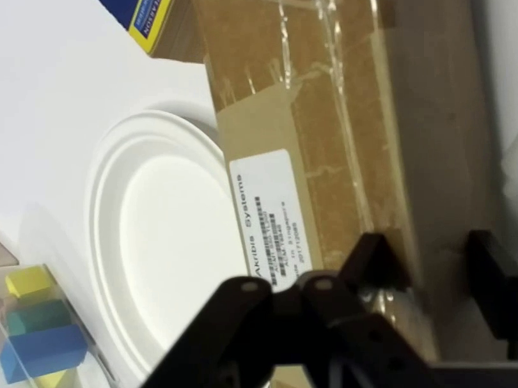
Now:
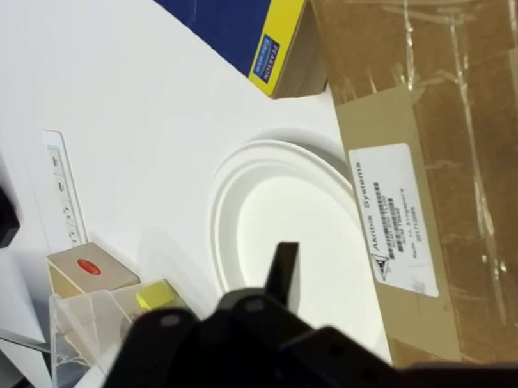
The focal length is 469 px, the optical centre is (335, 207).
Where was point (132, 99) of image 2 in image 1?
[25, 57]
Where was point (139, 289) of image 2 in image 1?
[10, 271]
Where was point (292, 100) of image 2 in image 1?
[186, 70]
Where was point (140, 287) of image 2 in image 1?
[12, 269]
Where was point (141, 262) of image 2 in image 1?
[21, 243]
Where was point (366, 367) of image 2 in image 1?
on the gripper
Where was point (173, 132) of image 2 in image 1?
[64, 98]
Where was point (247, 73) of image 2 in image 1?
[128, 26]
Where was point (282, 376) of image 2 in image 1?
on the gripper
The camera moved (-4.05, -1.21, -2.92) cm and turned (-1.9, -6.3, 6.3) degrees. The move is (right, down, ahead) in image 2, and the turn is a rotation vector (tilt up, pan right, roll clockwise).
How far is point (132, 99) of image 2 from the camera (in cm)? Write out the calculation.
In image 1: (25, 57)
Lens distortion: small
Without the rotation = (25, 57) rotated by (1.9, 6.3, -6.3) degrees = (78, 80)
Shift in x = 78 - 132 = -54 px
Pixels from centre = 78 - 335 = -257 px
Depth = (focal length * move right - pixels from centre * move ahead) / shift = (469 * (-4.05) - (-257) * (-2.92)) / (-54) = (-1899.45 - 750.44) / (-54) = -2649.89 / (-54) = 49.1 cm
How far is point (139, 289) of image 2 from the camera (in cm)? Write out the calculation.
In image 1: (10, 271)
Lens distortion: small
Without the rotation = (10, 271) rotated by (1.9, 6.3, -6.3) degrees = (90, 282)
Shift in x = 90 - 139 = -49 px
Pixels from centre = 90 - 335 = -245 px
Depth = (focal length * move right - pixels from centre * move ahead) / shift = (469 * (-4.05) - (-245) * (-2.92)) / (-49) = (-1899.45 - 715.4) / (-49) = -2614.85 / (-49) = 53.4 cm
